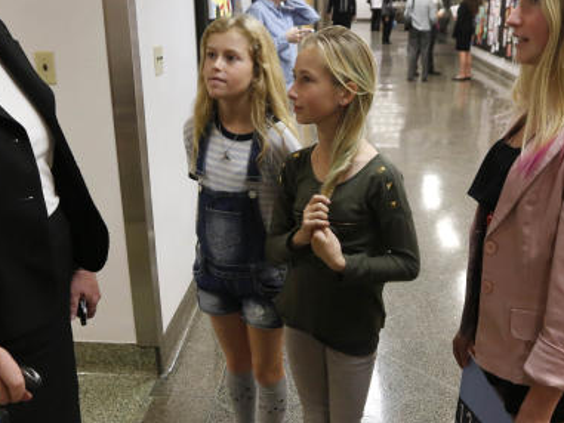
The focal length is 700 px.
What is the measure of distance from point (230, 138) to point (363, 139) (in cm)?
43

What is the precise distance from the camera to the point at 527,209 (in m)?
1.29

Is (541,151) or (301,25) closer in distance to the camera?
(541,151)

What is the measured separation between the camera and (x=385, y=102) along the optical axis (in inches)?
404

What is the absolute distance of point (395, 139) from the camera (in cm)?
777

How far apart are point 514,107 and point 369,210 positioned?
372mm

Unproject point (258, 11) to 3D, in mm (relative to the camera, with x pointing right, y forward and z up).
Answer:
(-170, 4744, 1293)

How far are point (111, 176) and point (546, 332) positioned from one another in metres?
1.92

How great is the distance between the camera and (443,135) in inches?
316

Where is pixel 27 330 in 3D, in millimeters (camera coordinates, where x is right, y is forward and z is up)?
(-459, 1216, -215)

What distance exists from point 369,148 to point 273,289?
495mm

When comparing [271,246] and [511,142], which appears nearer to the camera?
[511,142]

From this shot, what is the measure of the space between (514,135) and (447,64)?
14944 millimetres

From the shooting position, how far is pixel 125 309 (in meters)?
2.88

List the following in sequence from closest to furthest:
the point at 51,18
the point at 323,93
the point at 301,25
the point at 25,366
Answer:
the point at 25,366, the point at 323,93, the point at 51,18, the point at 301,25

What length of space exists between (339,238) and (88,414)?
58.5 inches

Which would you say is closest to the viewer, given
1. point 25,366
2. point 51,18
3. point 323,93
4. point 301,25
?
point 25,366

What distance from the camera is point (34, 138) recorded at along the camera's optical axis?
1.26 meters

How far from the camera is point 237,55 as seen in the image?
6.00ft

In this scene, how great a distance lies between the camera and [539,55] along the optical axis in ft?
4.39

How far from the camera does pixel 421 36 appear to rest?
1243 centimetres

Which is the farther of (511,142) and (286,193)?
(286,193)

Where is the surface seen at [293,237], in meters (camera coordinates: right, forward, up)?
(0.02, 1.61, -0.06)
